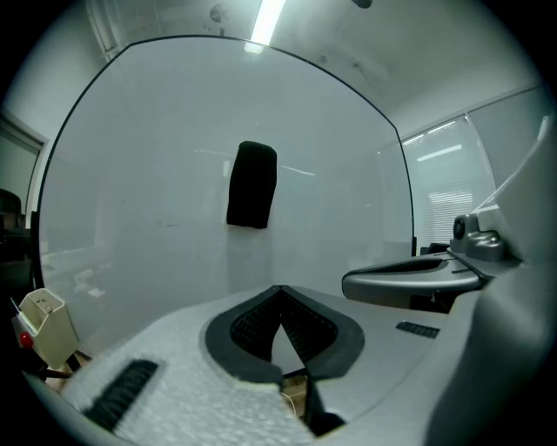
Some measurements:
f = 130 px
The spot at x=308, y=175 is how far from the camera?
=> Close to 21.2 cm.
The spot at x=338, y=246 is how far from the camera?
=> Close to 23.2 cm.
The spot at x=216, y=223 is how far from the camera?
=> Close to 15.8 cm.
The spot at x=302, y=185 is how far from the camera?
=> Close to 20.7 cm.
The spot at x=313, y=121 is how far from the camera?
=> Close to 22.6 cm.
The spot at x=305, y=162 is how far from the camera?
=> Close to 21.1 cm.
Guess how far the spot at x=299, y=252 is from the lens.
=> Around 20.0 cm.
